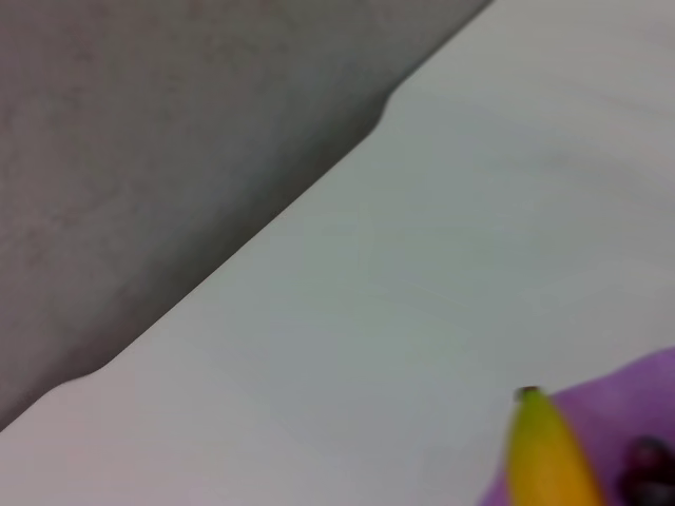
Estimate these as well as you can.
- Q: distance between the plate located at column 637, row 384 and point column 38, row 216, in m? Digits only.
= 0.392
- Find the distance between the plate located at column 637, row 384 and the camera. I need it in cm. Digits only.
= 29.0
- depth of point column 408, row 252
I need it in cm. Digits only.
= 45.2
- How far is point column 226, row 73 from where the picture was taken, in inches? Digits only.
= 19.1
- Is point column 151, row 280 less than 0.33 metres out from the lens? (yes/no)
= No.
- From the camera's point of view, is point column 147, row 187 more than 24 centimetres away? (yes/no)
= Yes.
